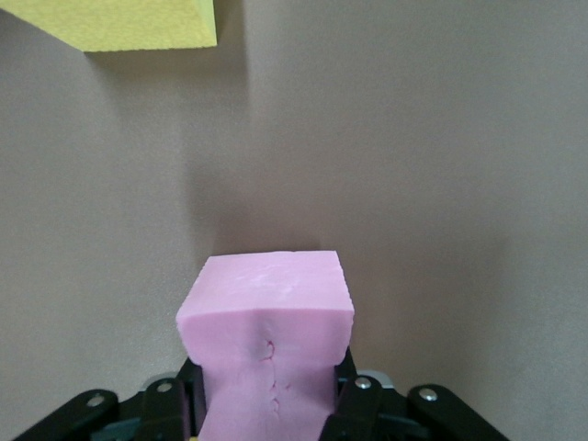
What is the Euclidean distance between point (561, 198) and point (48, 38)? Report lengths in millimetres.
262
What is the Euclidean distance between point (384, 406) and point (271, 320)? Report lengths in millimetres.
44
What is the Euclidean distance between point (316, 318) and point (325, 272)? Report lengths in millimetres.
32
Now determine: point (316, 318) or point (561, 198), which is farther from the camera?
point (561, 198)
